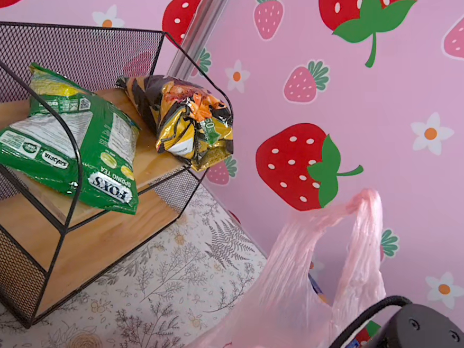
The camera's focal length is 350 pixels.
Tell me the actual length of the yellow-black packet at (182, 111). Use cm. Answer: 16.2 centimeters
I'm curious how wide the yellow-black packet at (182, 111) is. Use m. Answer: 0.089 meters
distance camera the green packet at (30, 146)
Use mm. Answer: 312 millimeters
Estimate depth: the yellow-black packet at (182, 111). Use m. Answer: 0.400 meters
